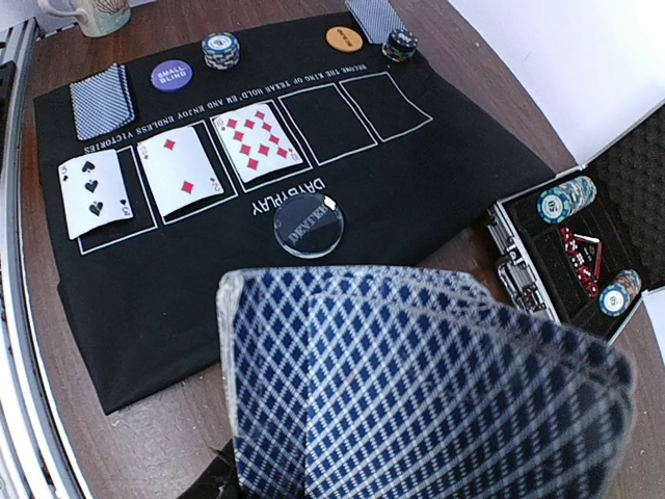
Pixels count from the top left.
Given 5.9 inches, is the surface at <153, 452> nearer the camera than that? No.
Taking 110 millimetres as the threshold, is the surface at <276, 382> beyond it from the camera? No.
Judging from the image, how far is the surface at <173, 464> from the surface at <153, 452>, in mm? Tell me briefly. The surface at <153, 452> lies at a distance from the surface at <173, 464> of about 18 millimetres.
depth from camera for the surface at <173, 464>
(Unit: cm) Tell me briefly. The surface at <173, 464> has a depth from the camera of 21.7 centimetres.
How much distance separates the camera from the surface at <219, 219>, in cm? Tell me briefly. The camera sees the surface at <219, 219> at a depth of 28.9 centimetres.
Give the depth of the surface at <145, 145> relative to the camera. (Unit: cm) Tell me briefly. Measured from the camera, the surface at <145, 145> is 29.1 centimetres away.
